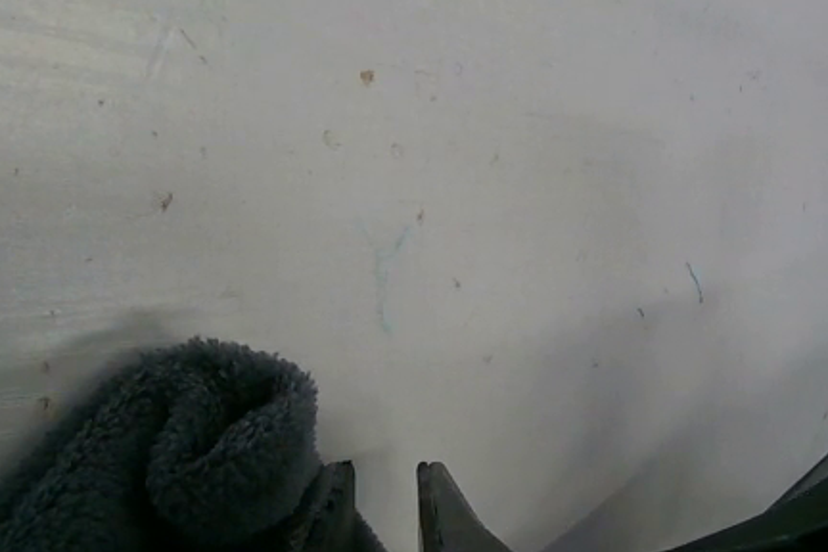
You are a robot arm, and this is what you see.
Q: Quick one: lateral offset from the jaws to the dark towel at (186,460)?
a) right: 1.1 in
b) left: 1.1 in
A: b
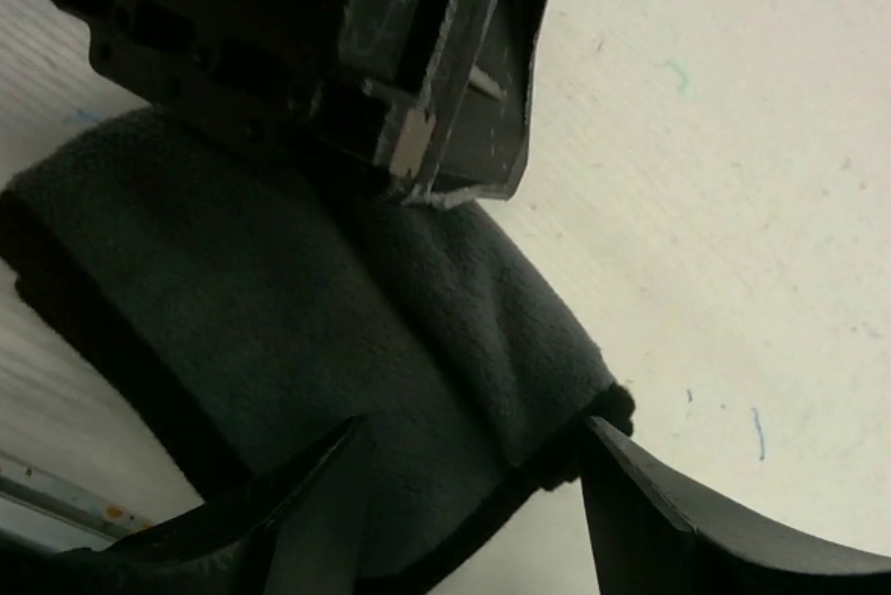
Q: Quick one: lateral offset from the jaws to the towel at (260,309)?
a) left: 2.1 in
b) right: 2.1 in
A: a
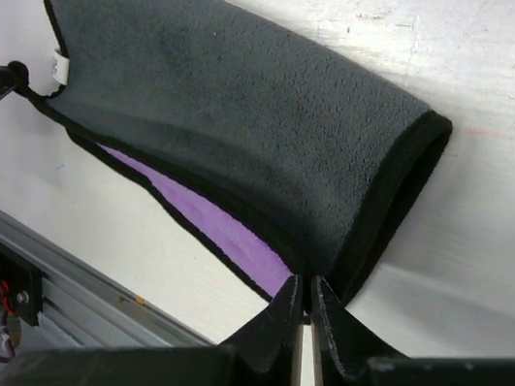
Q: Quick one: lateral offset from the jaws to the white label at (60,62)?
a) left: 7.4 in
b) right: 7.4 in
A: a
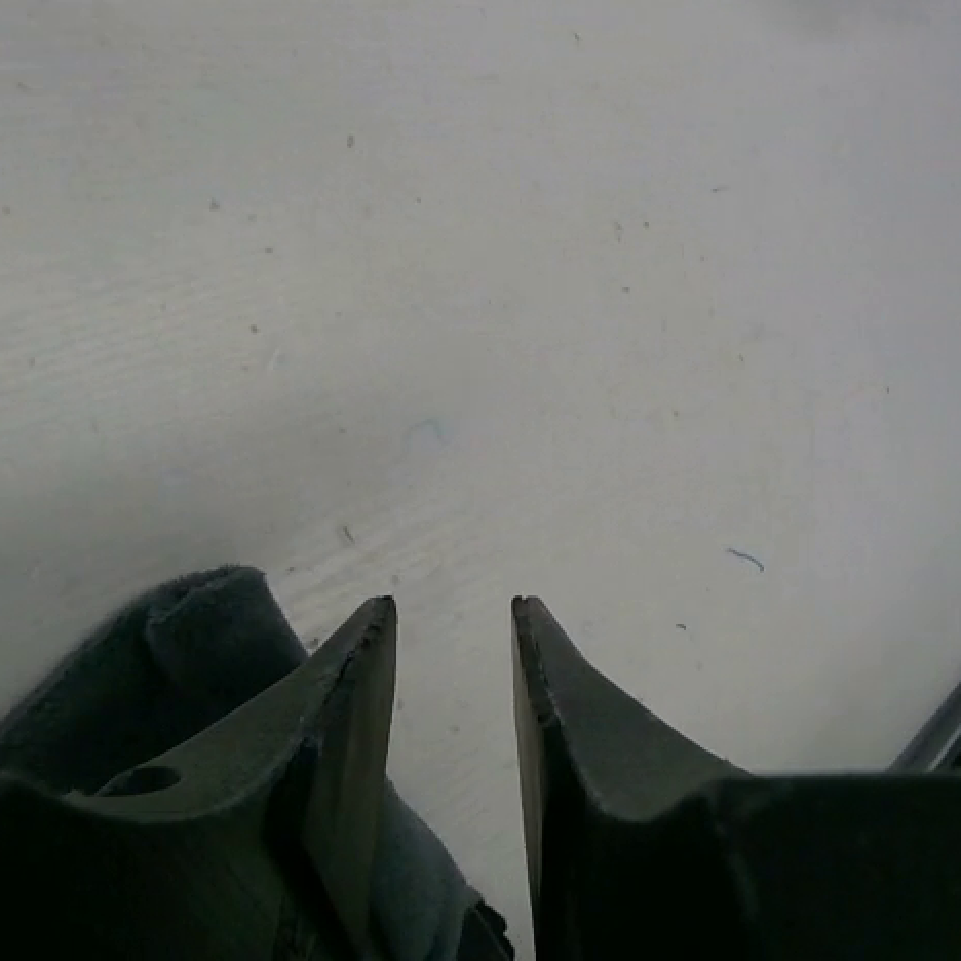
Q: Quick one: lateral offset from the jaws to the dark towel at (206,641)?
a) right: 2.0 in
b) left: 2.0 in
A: b
